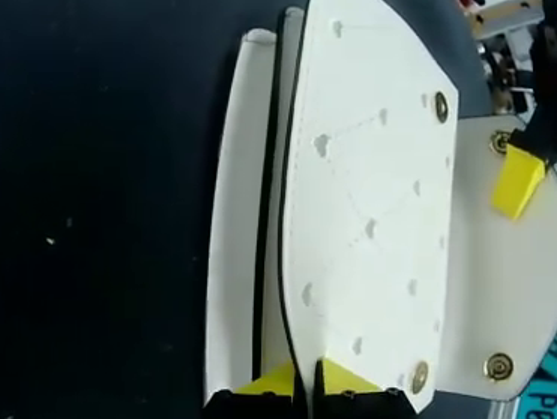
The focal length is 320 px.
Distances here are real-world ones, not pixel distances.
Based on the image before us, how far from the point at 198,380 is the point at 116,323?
0.044 metres

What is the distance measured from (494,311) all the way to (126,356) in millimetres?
197

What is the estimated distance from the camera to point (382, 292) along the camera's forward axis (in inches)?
4.90

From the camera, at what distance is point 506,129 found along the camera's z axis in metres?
0.164

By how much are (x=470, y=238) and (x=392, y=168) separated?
0.289 ft

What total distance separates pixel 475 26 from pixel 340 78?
3588 millimetres

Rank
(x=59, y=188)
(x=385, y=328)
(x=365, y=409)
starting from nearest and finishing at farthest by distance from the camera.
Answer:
(x=365, y=409), (x=59, y=188), (x=385, y=328)

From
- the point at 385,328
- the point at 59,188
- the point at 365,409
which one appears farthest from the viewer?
the point at 385,328

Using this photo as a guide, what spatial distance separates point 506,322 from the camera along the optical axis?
146 mm

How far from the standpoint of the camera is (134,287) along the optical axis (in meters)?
0.113

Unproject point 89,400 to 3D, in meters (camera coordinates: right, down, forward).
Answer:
(-0.077, 0.071, 0.091)

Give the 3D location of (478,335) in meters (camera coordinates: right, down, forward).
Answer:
(0.122, 0.076, 0.156)

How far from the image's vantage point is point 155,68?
12.9 centimetres

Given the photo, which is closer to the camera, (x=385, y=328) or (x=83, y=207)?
(x=83, y=207)

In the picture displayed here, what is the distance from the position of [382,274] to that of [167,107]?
4.64 inches

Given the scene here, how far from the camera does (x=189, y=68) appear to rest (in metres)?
0.140

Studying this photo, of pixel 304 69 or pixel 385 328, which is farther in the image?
pixel 385 328

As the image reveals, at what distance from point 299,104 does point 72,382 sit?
0.131m

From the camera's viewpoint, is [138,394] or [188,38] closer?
[138,394]

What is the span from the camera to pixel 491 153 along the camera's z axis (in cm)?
17.0

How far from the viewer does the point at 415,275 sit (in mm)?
140

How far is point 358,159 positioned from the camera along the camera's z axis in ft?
0.383

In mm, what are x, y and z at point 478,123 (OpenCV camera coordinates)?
(132, -61, 178)
